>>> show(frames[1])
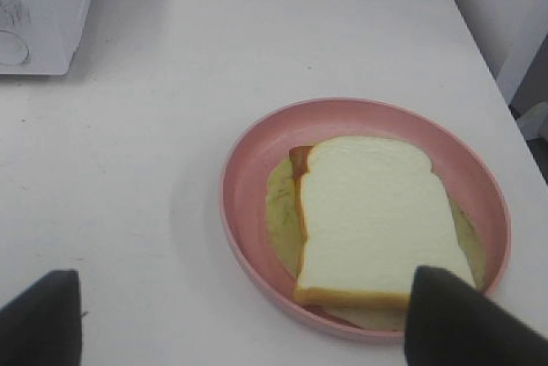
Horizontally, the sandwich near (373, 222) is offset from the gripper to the right.
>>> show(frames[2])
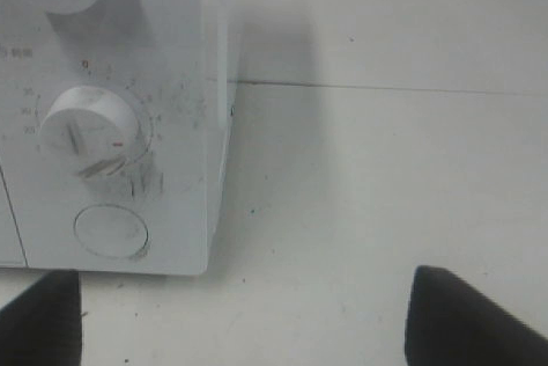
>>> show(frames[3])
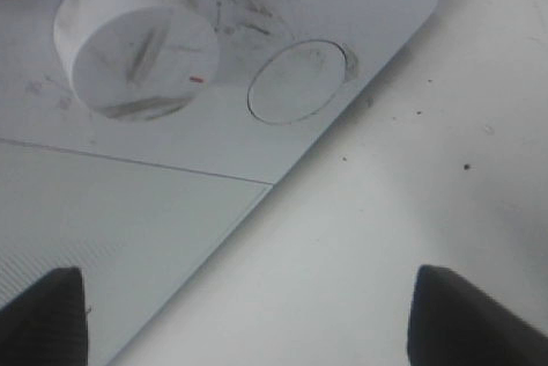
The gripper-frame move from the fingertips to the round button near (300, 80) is 18 millimeters to the right, 31 millimeters up and 72 millimeters forward.
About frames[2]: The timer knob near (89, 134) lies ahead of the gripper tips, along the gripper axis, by 119 millimeters.
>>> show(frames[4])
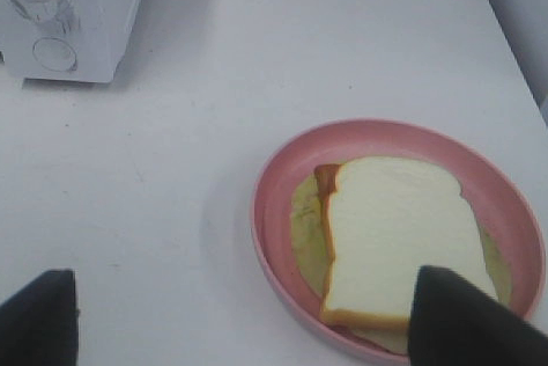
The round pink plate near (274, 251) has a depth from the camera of 400 millimeters.
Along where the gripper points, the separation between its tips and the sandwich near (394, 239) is 221 millimeters.
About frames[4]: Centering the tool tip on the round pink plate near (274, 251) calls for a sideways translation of 26 millimeters to the right.
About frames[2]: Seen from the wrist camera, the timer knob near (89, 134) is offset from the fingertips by 60 millimeters to the left.
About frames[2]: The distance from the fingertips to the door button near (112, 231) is 173 millimeters.
